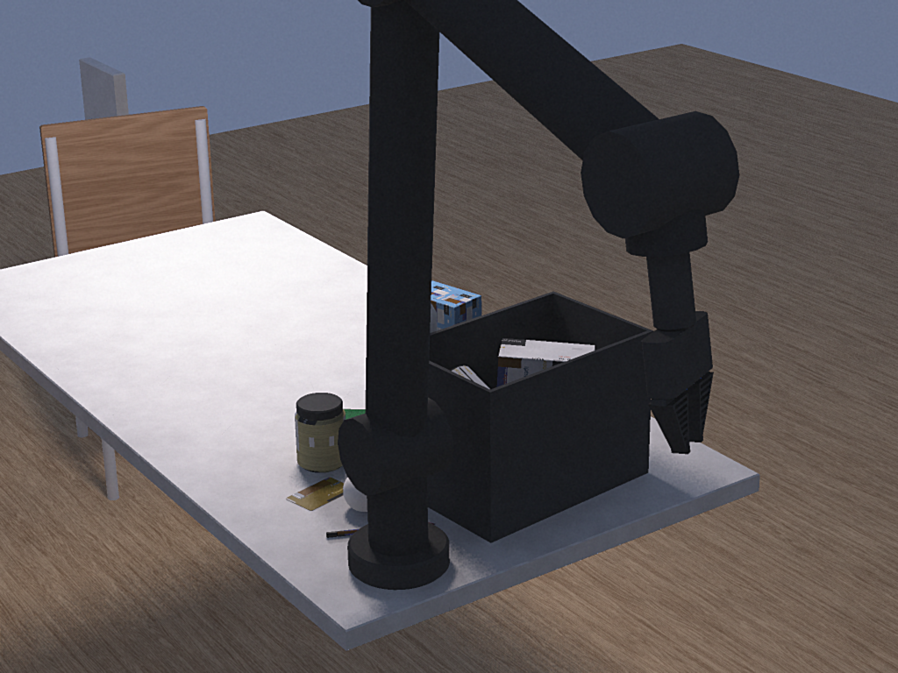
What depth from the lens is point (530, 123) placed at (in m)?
7.20

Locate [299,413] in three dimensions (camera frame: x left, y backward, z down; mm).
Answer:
(212, -2411, 109)

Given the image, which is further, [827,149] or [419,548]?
[827,149]

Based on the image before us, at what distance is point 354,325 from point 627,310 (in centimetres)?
243.4

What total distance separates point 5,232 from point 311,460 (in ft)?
12.75

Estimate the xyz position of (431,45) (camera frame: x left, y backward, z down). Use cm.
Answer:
(1.9, -187.2, -32.1)

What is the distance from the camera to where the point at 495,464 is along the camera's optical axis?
2.21 meters

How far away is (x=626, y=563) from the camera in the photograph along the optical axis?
386.7 centimetres

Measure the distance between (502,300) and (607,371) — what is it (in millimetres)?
3067

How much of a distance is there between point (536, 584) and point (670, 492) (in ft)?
4.82

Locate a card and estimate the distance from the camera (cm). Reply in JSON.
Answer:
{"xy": [317, 494], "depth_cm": 237.5}

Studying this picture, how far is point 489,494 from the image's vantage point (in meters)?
2.22

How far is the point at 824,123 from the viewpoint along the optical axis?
713.4 cm

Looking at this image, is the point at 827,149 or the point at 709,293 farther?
the point at 827,149

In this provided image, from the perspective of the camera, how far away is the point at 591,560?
3884 millimetres

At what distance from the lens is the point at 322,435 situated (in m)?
2.41

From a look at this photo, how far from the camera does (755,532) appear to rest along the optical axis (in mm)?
3991

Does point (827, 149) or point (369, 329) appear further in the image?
point (827, 149)
